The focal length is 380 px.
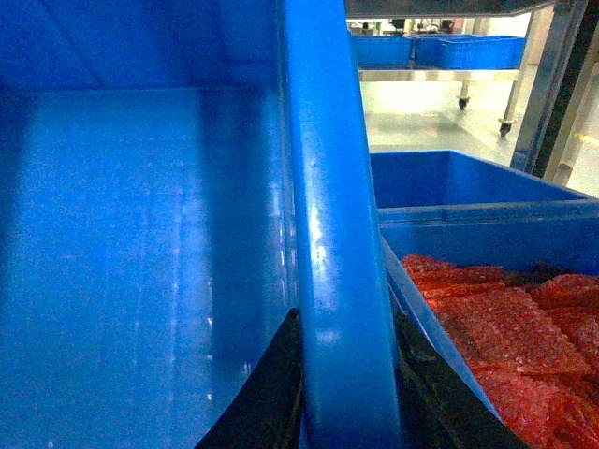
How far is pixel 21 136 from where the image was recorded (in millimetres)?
249

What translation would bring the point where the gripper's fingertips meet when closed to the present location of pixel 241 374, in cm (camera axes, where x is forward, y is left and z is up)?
(10.3, 4.5, -5.5)

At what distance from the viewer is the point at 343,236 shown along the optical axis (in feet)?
0.251

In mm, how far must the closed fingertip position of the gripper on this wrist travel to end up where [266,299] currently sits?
118

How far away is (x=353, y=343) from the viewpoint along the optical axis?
7.0 centimetres

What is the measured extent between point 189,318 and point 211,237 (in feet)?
0.166

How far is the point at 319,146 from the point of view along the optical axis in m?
0.083

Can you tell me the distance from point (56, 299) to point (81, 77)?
0.157 metres

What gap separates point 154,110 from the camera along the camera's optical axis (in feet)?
0.856

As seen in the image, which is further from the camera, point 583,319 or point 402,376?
point 583,319

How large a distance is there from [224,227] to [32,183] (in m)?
0.131

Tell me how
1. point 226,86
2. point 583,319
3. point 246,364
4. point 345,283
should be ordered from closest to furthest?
point 345,283, point 246,364, point 226,86, point 583,319

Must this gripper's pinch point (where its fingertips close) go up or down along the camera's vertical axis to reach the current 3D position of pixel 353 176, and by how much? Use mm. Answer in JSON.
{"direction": "up", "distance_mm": 35}

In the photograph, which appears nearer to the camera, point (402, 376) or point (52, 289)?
point (402, 376)

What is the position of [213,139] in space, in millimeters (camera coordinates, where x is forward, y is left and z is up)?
(252, 62, 62)

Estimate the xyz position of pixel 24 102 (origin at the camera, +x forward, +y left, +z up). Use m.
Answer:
(0.257, 0.194, 0.090)

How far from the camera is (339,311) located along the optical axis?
7.1 centimetres

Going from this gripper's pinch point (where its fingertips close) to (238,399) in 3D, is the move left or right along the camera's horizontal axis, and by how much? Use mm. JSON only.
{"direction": "left", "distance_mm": 21}

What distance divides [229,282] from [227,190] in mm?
60

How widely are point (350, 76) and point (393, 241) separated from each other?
418mm

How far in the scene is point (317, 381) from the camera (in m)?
0.068

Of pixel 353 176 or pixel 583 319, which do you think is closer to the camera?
pixel 353 176

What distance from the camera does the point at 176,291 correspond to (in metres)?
0.225

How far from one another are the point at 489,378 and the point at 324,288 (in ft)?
1.077

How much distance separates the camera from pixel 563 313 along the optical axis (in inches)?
16.47

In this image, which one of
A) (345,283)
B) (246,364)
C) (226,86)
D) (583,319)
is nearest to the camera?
(345,283)

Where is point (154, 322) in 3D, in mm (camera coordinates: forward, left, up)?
(218, 88, -53)
